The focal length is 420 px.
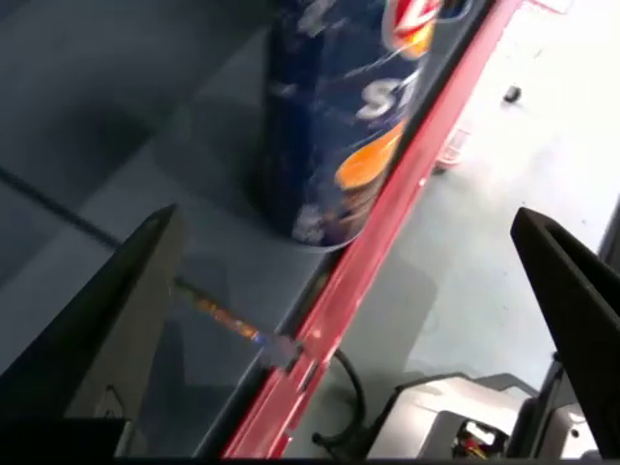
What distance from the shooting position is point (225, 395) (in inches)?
8.20

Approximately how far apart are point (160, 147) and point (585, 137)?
182.3cm

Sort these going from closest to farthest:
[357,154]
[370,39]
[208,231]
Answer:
[370,39] < [357,154] < [208,231]

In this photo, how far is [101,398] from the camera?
75 mm

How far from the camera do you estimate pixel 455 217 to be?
1.370 metres

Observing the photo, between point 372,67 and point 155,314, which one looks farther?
point 372,67

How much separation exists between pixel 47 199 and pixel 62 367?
21.2 centimetres

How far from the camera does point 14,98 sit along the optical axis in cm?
27.9

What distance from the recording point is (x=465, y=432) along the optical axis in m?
0.907

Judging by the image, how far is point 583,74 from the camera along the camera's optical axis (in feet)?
5.931

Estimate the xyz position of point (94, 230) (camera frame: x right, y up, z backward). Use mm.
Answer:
(-121, 1, -243)

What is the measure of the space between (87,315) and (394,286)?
1191mm

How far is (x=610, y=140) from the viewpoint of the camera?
64.95 inches

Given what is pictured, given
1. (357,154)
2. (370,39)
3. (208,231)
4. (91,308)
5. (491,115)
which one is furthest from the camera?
(491,115)

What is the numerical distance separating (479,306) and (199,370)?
1177mm

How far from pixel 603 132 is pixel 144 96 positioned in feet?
6.220

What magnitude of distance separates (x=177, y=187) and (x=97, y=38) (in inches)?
5.61

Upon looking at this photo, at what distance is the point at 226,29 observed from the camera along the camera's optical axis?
327 mm

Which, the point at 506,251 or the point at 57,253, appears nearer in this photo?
the point at 57,253

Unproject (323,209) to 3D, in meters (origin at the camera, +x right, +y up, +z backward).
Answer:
(0.007, 0.011, -0.210)

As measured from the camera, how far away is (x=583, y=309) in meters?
0.093

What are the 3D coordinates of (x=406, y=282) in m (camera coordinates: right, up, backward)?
(0.281, -0.147, -1.242)
